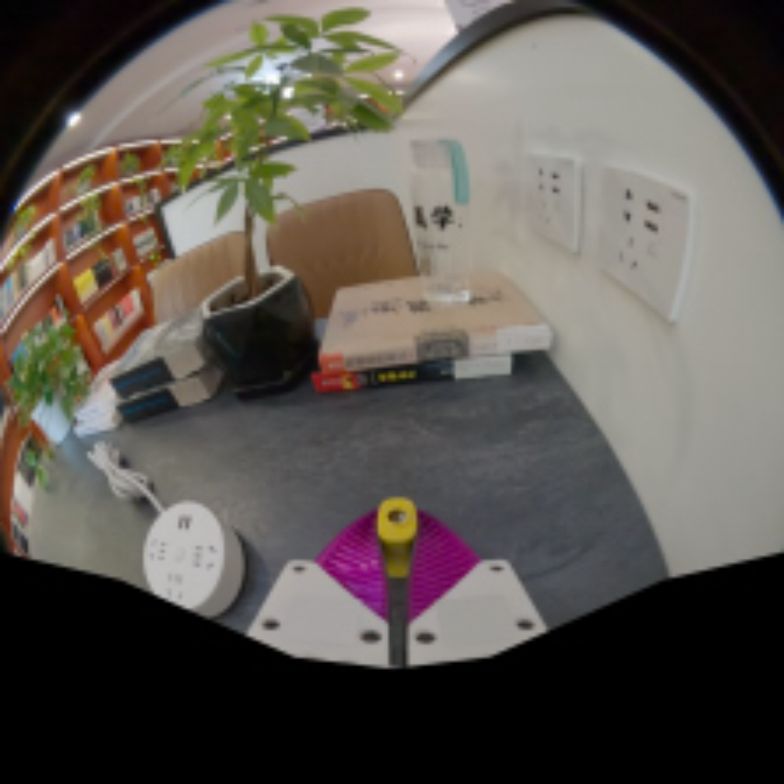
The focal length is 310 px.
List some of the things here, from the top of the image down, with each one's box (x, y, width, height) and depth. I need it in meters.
white wall socket: [525, 154, 56, 98], 0.199 m
brown chair: [266, 189, 150, 129], 0.785 m
brown chair: [150, 231, 95, 91], 0.723 m
black plant pot: [203, 266, 115, 133], 0.294 m
book: [318, 270, 235, 104], 0.320 m
book: [312, 354, 213, 38], 0.299 m
round white power strip: [144, 500, 101, 116], 0.163 m

